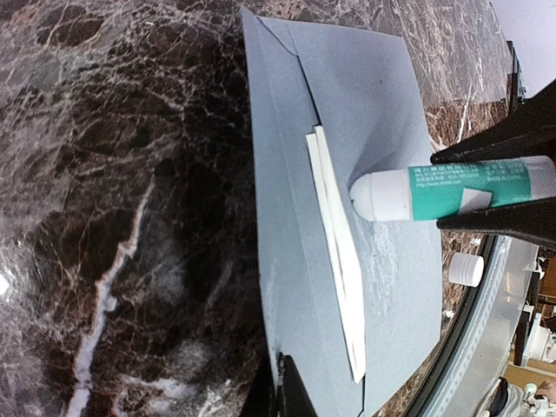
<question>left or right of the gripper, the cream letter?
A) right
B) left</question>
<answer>A</answer>
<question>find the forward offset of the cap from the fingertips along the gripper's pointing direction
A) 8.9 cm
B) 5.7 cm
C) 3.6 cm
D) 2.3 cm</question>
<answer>A</answer>
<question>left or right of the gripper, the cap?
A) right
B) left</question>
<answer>A</answer>
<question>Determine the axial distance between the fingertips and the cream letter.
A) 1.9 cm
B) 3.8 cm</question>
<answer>B</answer>
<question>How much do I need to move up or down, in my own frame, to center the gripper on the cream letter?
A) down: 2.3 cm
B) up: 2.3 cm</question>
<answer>B</answer>
